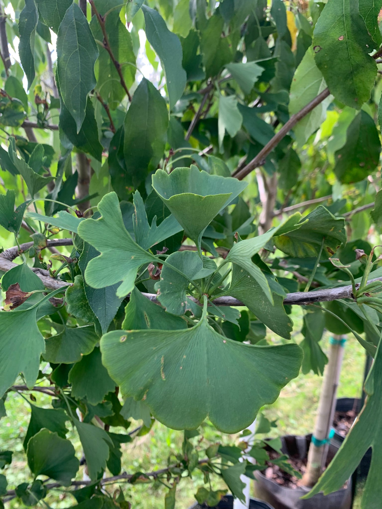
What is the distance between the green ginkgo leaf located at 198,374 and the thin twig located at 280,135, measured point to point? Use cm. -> 18.7
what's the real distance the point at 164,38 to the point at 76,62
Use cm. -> 5.5
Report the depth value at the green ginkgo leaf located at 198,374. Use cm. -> 20.4
